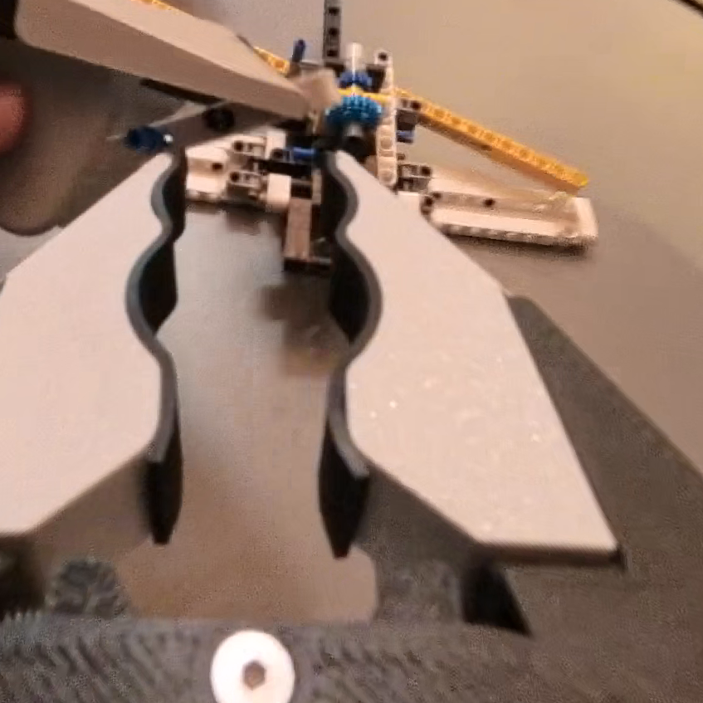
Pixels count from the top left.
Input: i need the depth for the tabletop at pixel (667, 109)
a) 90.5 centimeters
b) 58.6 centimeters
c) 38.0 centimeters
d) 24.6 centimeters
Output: c) 38.0 centimeters
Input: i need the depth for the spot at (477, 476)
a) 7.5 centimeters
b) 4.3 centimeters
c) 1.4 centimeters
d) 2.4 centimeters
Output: a) 7.5 centimeters
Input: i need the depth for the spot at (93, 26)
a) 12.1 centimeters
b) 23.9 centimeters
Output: a) 12.1 centimeters
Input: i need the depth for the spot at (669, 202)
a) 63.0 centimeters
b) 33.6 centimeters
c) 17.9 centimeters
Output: b) 33.6 centimeters
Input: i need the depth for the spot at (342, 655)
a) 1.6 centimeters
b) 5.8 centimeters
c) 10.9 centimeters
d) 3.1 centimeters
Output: b) 5.8 centimeters
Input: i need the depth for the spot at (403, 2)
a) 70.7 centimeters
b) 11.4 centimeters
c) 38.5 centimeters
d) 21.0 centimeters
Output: c) 38.5 centimeters
